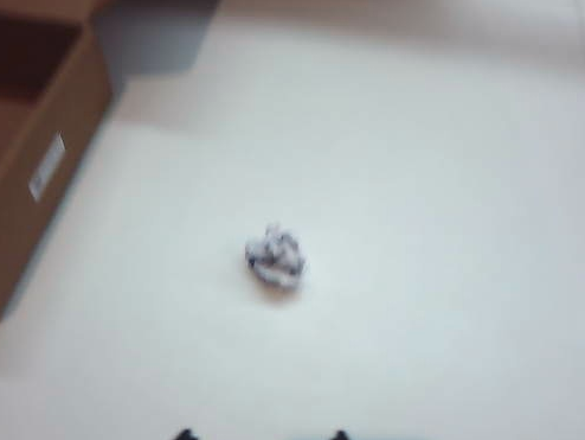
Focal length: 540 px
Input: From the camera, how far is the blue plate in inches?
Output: No blue plate visible.
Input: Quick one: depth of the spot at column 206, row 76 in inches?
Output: Around 16.7 in.
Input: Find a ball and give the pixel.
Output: column 274, row 257
